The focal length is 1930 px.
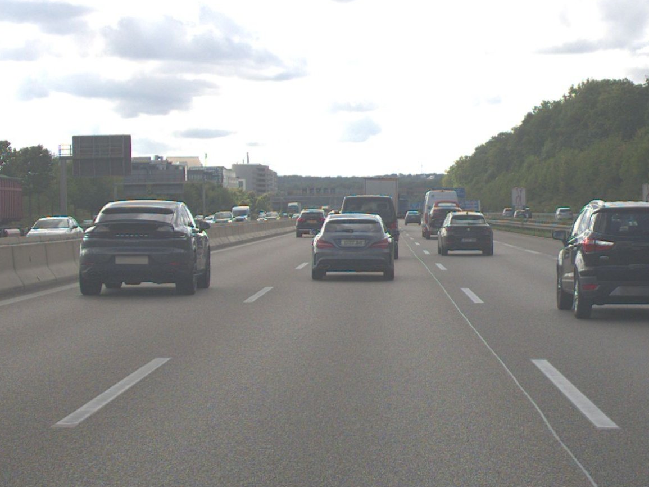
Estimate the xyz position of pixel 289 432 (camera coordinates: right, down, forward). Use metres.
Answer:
(-0.24, 1.27, 13.11)

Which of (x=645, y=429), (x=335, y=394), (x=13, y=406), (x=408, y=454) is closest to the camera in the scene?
(x=408, y=454)

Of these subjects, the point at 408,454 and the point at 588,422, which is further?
the point at 588,422

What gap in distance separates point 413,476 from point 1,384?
21.4 feet

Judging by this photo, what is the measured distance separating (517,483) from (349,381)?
20.2 ft

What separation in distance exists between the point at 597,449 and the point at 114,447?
10.1 ft

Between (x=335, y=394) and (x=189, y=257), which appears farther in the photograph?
(x=189, y=257)

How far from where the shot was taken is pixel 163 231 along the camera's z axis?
104 ft

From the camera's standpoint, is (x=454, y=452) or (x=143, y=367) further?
(x=143, y=367)

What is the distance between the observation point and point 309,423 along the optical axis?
539 inches

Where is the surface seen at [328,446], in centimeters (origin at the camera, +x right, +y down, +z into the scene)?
(3, 129, 1232)

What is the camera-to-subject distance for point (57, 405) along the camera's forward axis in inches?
586

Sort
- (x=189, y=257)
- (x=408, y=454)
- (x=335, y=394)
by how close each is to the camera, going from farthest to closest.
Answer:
(x=189, y=257) > (x=335, y=394) > (x=408, y=454)

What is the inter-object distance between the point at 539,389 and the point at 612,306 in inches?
370

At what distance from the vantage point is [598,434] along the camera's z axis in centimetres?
1295

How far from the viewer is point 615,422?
45.0ft

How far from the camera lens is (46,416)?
14.1 metres

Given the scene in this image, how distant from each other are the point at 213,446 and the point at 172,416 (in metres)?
1.84

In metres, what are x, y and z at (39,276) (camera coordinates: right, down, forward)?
(-5.33, 0.62, 36.32)

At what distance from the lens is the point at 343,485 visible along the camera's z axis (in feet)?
34.7

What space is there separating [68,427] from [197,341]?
845 cm

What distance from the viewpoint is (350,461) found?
1162 centimetres

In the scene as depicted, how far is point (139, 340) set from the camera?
22039 mm
